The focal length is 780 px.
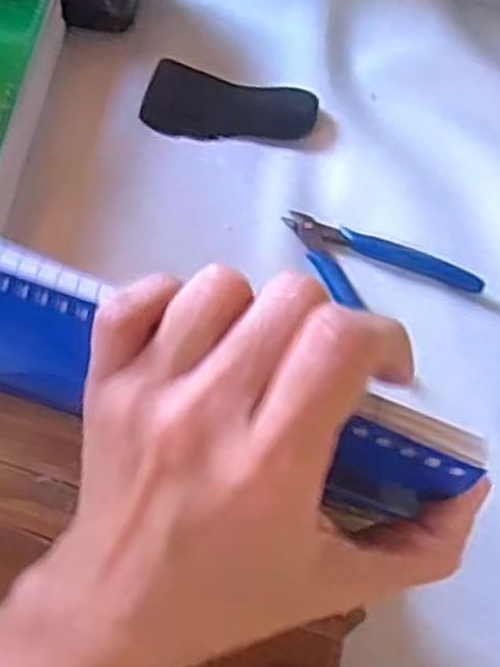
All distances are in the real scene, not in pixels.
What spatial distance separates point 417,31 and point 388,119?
0.099m

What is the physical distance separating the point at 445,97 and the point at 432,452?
43.8 cm

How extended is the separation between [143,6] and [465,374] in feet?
1.217

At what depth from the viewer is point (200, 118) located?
549mm

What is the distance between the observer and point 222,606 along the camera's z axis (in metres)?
0.207

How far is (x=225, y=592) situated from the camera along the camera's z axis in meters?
0.203

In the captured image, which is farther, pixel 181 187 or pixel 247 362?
pixel 181 187

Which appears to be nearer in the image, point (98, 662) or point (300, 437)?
point (300, 437)

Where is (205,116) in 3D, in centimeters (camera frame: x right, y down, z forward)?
(-3.3, -15.5, 55.0)

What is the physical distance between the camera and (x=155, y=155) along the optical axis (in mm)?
530

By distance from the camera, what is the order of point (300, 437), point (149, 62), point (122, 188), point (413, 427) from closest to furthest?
point (300, 437) → point (413, 427) → point (122, 188) → point (149, 62)

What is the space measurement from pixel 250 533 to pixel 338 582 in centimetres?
3.7

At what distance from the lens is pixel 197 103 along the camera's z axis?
1.806 ft

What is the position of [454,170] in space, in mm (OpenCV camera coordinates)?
(137, -111, 547)

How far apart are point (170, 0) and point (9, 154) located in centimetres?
20.1

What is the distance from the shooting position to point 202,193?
0.518m

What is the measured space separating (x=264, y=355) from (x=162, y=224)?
32.4 centimetres

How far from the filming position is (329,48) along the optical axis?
0.593 m

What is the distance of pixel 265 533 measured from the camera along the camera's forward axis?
0.633ft

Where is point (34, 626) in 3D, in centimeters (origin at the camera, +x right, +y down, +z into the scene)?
(-6.3, 8.5, 22.1)

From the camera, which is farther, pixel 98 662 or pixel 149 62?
pixel 149 62

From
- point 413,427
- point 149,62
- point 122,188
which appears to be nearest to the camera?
point 413,427

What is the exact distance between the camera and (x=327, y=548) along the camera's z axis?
0.689 ft
